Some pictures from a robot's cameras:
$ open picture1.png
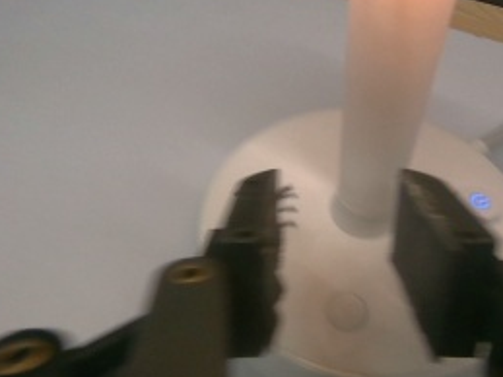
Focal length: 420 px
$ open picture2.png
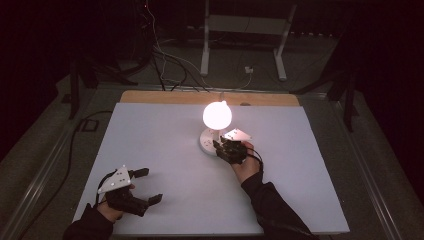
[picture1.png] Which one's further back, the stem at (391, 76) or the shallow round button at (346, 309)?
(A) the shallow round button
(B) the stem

(A) the shallow round button

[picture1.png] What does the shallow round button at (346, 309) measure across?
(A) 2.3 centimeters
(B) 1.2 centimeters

(B) 1.2 centimeters

